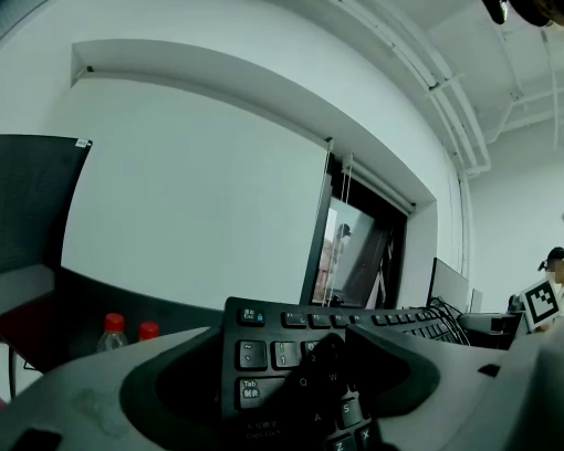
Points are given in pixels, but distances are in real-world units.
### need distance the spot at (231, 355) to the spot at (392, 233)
Around 135.4 cm

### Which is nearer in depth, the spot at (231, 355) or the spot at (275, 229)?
The spot at (231, 355)

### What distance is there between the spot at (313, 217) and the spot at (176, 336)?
Around 61.9 cm

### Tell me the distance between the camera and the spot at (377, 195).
Around 94.2 cm

